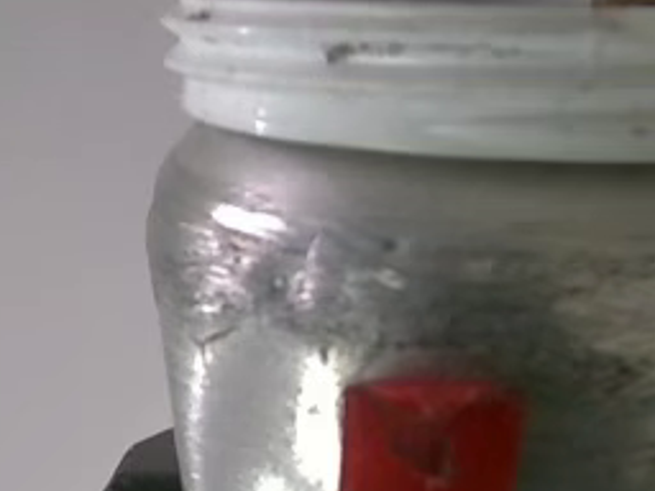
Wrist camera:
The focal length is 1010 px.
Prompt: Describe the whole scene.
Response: A scuffed, silvery container with a white threaded rim fills most of the view. A red, squarish patch or piece shows on its front near the bottom, and the background is plain grey. A dark shape pokes into view at the lower left.

Prompt: What depth would a depth sensor at the camera report for the spot at pixel column 234, row 129? Use cm.
Response: 6.2 cm

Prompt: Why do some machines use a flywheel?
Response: A flywheel stores rotational energy and helps keep the machine's speed steady.

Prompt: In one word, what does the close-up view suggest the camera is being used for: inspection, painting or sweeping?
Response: Inspection

Prompt: how far away is the jar at column 587, row 387 from the camera in this shot
Use cm.
Response: 5.6 cm

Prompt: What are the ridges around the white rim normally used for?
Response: Screwing on a lid

Prompt: depth from camera for the spot at pixel column 413, row 113
Use cm.
Response: 5.8 cm

Prompt: How far does the spot at pixel column 436, row 241 sit from the jar at column 587, row 387? Use cm.
Response: 1.2 cm

